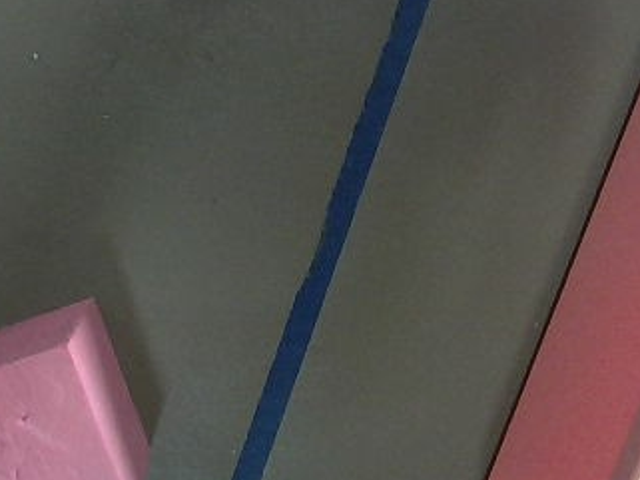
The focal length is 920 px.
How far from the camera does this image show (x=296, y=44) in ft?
1.04

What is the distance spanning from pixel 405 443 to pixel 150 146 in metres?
0.14

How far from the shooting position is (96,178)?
0.32 meters

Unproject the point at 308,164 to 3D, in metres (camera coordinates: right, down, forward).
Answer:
(-0.004, -0.027, 0.324)

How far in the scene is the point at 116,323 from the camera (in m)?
0.33

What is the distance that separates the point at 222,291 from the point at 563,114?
0.14 meters

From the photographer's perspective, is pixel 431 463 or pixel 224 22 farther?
pixel 431 463

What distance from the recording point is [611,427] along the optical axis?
0.27 metres

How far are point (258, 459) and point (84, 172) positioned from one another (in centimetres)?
12.0

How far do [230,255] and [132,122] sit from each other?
58mm

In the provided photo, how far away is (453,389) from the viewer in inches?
13.47

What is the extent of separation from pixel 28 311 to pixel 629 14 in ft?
0.77

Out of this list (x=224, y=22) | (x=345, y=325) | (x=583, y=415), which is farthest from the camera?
(x=345, y=325)

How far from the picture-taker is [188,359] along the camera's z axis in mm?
329

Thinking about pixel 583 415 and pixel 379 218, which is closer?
pixel 583 415

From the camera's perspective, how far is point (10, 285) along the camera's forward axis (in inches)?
12.53

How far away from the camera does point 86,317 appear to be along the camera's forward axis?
0.989ft

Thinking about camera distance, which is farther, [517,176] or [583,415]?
[517,176]

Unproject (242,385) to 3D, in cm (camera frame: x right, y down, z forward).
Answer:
(-2.8, 5.2, 33.3)

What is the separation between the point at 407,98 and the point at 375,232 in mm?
48

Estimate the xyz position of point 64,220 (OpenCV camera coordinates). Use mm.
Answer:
(-89, -7, 317)

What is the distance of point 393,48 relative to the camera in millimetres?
322

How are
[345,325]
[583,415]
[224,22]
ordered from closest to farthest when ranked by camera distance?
[583,415] → [224,22] → [345,325]
